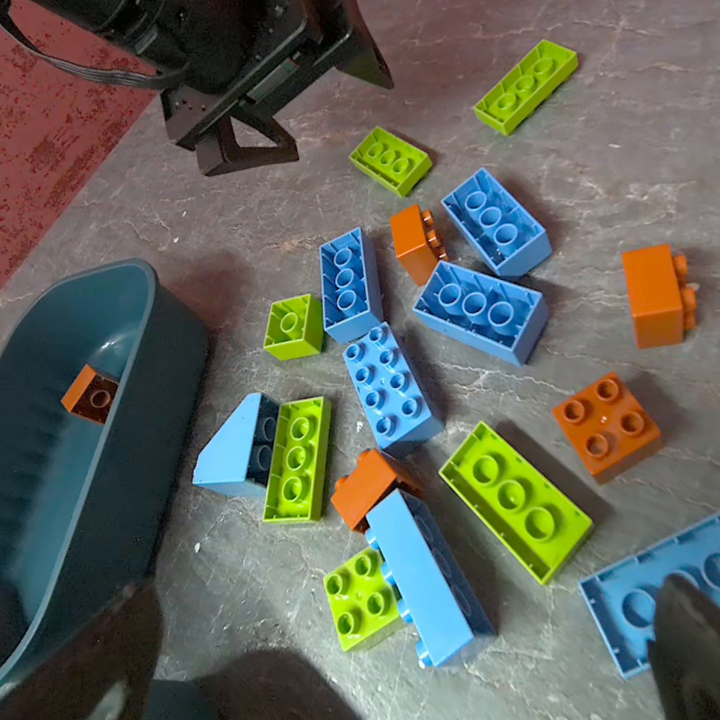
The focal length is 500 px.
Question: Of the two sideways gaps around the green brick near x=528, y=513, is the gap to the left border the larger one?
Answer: yes

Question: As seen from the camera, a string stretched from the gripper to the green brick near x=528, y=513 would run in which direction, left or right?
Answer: right

